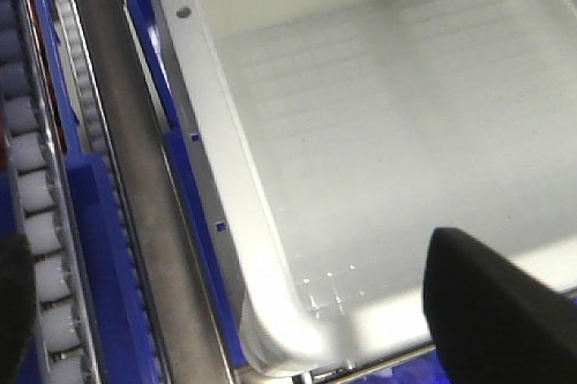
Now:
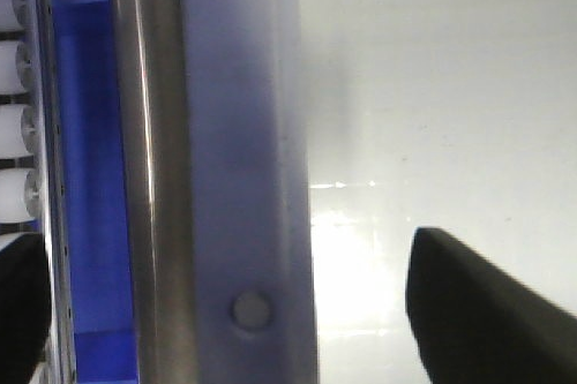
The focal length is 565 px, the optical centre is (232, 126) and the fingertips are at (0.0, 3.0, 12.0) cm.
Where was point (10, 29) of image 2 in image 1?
[37, 166]
